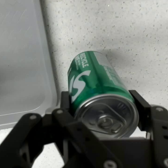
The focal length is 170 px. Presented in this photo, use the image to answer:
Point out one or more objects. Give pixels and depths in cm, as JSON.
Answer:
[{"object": "green Sprite can", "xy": [96, 72], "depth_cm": 15.9}]

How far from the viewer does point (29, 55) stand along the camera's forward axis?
0.25 m

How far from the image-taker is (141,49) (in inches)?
11.26

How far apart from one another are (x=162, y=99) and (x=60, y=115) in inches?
11.22

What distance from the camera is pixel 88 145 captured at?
8.1cm

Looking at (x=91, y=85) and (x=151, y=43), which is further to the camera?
(x=151, y=43)

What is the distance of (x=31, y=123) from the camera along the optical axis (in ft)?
0.35

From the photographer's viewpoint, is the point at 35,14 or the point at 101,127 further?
the point at 35,14

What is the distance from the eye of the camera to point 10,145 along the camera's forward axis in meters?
0.09

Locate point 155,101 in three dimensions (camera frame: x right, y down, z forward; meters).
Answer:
(0.138, 0.034, 0.346)

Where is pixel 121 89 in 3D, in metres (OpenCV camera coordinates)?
(0.029, 0.005, 0.140)

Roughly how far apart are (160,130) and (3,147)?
0.271 ft

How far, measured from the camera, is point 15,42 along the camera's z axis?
24.1 cm

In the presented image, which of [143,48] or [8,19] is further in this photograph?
[143,48]

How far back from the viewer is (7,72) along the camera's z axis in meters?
0.26

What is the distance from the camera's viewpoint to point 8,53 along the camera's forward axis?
0.25 m

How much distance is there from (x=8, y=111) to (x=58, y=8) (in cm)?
19.6

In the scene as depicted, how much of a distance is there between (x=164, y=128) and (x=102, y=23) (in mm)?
193
